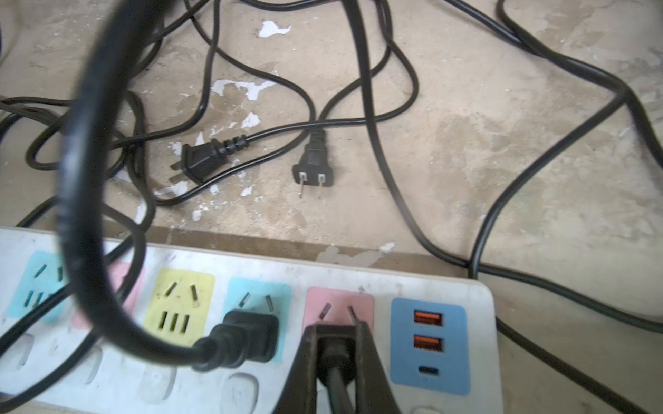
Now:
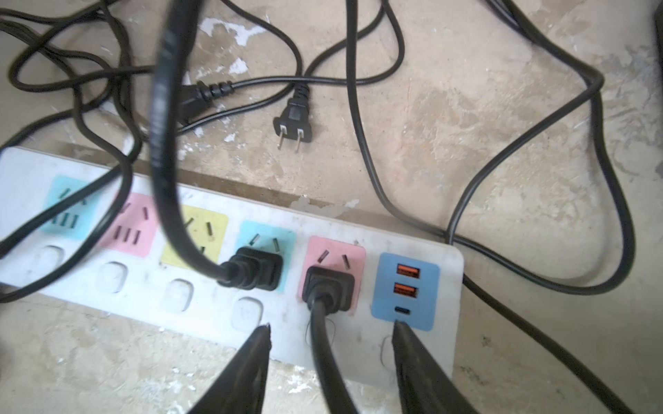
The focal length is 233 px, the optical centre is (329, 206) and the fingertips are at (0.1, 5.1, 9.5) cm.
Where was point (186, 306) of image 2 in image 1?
[168, 393]
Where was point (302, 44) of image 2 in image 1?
[312, 91]
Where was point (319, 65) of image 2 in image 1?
[331, 109]
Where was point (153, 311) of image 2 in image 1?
[130, 404]
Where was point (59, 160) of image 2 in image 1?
[38, 236]
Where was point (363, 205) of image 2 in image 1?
[401, 248]
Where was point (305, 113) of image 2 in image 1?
[324, 157]
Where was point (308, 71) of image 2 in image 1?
[322, 115]
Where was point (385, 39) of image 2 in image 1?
[395, 76]
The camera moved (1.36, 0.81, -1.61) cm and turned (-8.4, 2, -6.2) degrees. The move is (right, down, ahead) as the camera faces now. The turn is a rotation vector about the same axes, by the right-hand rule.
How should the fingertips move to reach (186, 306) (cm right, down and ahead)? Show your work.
In image 1: (168, 393)
Lens distortion: small, but non-square pixels can throw off triangulation
Depth by eye ≈ 13.2 cm
Right of the camera ≈ -8.1 cm
Down from the camera ≈ 5.3 cm
From the fingertips = (right, down, depth) − fingertips = (-8.1, 5.3, 13.2) − (0.1, 5.1, 9.5) = (-8.2, 0.2, 3.7) cm
Between the fingers? no
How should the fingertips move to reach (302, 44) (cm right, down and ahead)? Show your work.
In image 1: (312, 91)
Lens distortion: small
Corrected for the turn = (312, 91) rotated by (8.4, -2, 6.2) degrees = (318, 43)
Disparity in x = 318 − 302 = 16 px
Pixels from centre = 318 − 329 = -11 px
Depth = (focal length × move right − pixels from centre × move ahead) / disparity = (233 × 1.36 − (-11) × (-1.61)) / 16 = (316.88 − 17.71) / 16 = 299.17 / 16 = 18.7 cm
Right of the camera ≈ -2.2 cm
Down from the camera ≈ -12.2 cm
From the fingertips = (right, down, depth) − fingertips = (-2.2, -12.2, 18.7) − (0.1, 5.1, 9.5) = (-2.3, -17.3, 9.2) cm
Between the fingers? no
